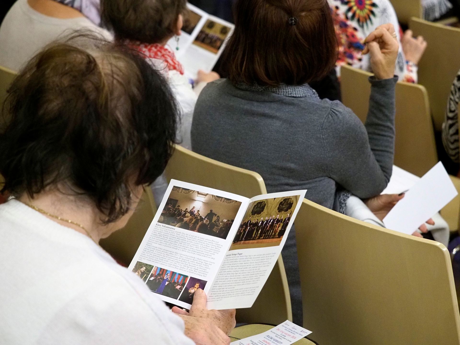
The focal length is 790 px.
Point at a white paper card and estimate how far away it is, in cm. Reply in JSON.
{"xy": [422, 201], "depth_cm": 188.7}
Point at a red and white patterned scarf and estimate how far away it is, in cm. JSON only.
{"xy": [158, 54], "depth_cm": 221.2}
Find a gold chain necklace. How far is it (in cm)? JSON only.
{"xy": [60, 219], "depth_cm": 126.1}
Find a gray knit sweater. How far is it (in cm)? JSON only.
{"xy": [298, 143], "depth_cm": 174.9}
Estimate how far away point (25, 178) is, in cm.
125.3
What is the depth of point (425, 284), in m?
1.46
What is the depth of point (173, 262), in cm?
149.6
